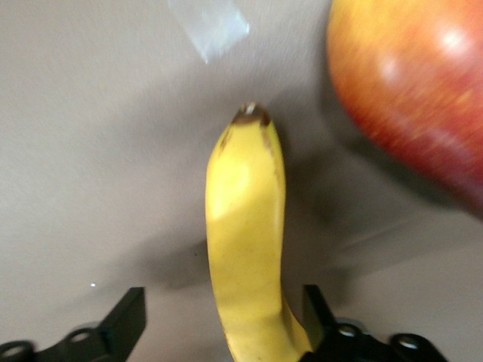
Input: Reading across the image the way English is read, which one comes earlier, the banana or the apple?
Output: the banana
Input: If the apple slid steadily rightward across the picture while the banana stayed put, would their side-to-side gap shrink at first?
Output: no
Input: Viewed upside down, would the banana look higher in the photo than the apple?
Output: yes
